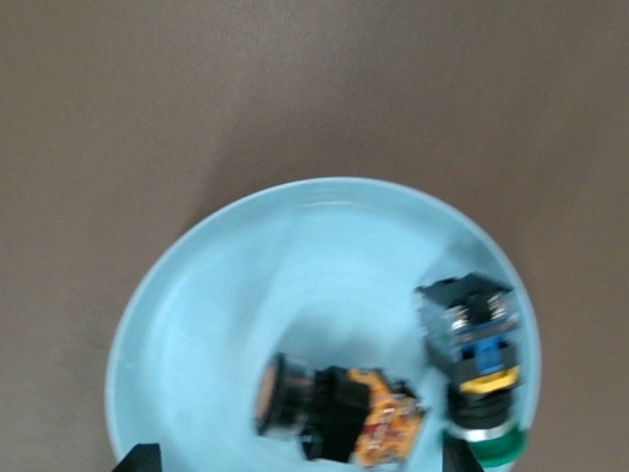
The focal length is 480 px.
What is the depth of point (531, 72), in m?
0.21
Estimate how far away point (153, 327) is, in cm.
19.8
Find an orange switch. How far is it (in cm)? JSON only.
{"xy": [337, 414], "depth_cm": 19.0}
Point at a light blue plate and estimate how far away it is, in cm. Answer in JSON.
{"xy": [185, 327], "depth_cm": 20.3}
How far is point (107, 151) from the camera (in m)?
0.19
